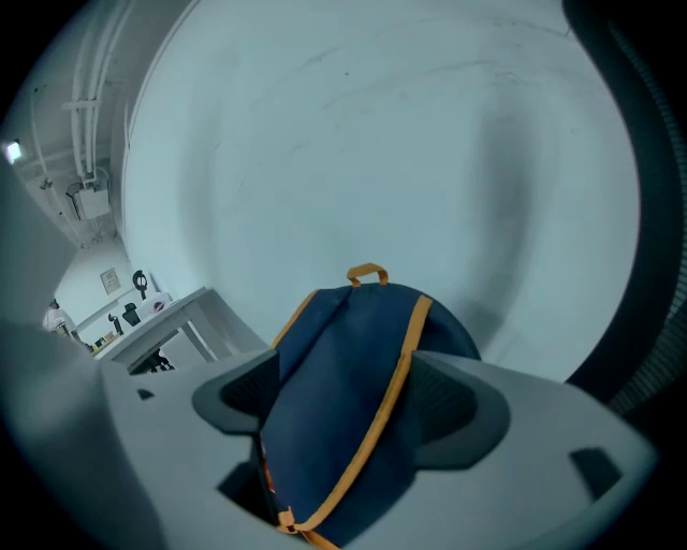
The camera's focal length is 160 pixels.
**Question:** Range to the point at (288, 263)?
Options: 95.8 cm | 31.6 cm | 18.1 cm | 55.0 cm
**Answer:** 31.6 cm

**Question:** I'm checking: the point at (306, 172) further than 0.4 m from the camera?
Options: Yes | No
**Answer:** No

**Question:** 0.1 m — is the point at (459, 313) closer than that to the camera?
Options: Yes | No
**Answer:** No

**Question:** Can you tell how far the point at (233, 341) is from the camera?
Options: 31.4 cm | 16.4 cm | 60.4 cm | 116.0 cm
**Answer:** 60.4 cm

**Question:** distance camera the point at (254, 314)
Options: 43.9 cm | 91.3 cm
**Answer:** 43.9 cm

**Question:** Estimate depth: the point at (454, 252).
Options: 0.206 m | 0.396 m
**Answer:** 0.206 m

